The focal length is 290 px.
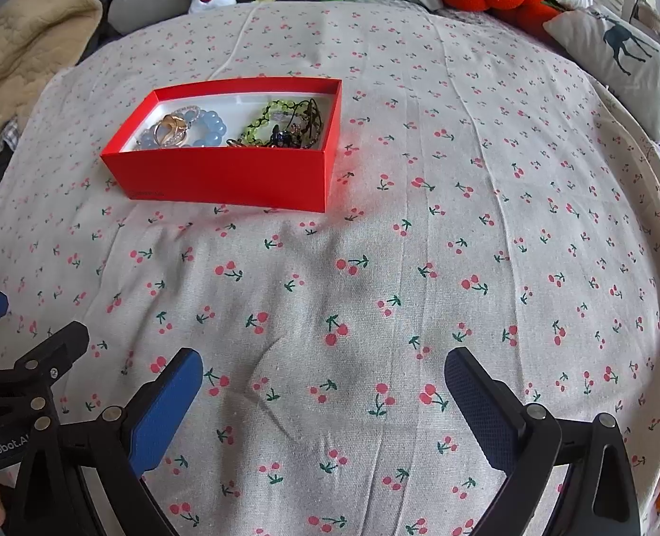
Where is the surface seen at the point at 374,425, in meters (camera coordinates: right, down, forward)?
(0.022, 0.079, 0.131)

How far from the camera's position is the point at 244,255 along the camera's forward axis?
0.611ft

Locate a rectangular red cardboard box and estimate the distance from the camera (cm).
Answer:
(229, 179), 18.2 cm

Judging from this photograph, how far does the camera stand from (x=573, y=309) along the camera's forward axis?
16.0 cm

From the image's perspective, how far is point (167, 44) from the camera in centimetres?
32.6

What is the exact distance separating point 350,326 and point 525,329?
0.117 m

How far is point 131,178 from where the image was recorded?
7.41 inches

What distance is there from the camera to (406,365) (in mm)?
150

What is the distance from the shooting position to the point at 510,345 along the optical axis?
6.04 inches

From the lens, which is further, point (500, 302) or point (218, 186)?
point (218, 186)

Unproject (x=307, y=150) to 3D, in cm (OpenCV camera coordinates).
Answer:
(-1.3, -6.6, 15.5)

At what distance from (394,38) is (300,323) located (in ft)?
1.331

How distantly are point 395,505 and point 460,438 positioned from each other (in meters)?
0.049

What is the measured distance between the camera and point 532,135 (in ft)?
0.810

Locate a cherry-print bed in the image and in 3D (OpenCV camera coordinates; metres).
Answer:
(429,230), at (0.068, -0.025, 0.189)

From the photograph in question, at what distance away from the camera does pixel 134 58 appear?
0.327 meters

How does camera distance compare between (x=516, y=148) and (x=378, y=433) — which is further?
(x=516, y=148)

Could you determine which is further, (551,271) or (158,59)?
(158,59)

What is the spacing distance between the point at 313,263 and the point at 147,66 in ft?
1.499
